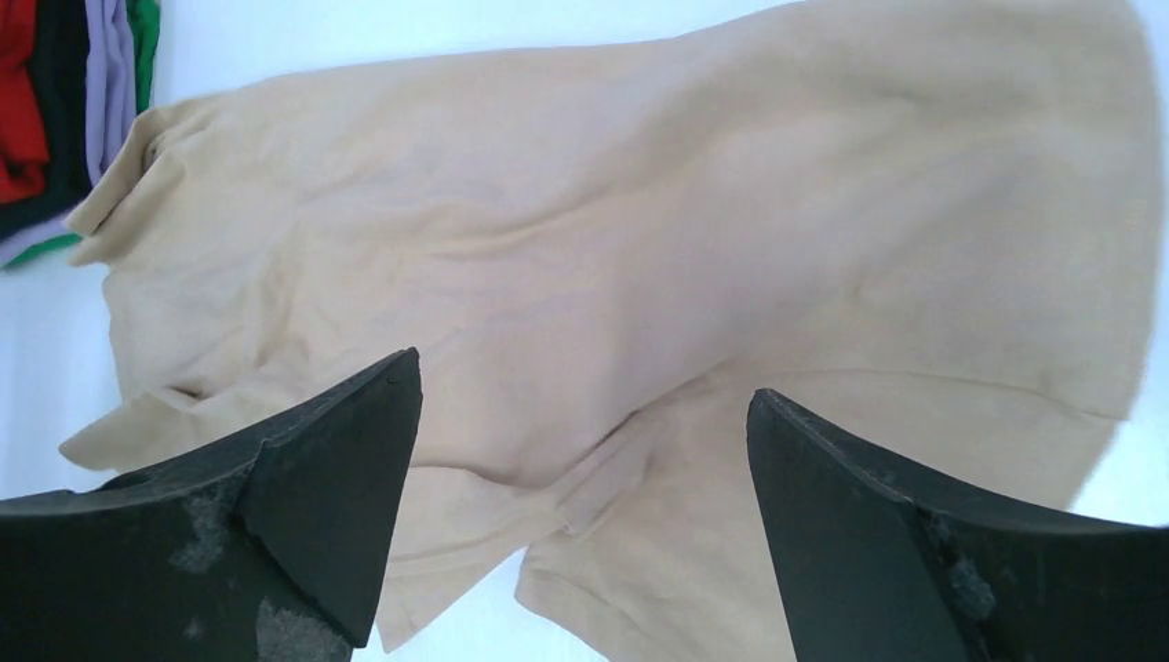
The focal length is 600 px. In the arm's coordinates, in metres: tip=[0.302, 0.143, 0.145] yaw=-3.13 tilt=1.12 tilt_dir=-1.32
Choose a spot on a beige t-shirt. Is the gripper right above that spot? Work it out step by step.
Beige t-shirt: pixel (814, 200)
Where the gripper would land: (715, 419)
Error right in the image: about 0.047 m
Error up in the image: about 0.094 m
Image right, in the arm's axes = (cos(yaw), sin(yaw)) = (cos(-3.13), sin(-3.13)) = (-1.000, -0.012)
Image up, in the arm's axes = (-sin(yaw), cos(yaw)) = (0.012, -1.000)
Move = error right * image right + error up * image up = 0.047 * (-1.000, -0.012) + 0.094 * (0.012, -1.000) = (-0.046, -0.095) m
New position = tip + move = (0.302, 0.143) + (-0.046, -0.095) = (0.256, 0.048) m
Length of the move = sqrt((-0.046)^2 + (-0.095)^2) = 0.106 m
Lined up (within 0.02 m)? 0.106 >= 0.02, so no
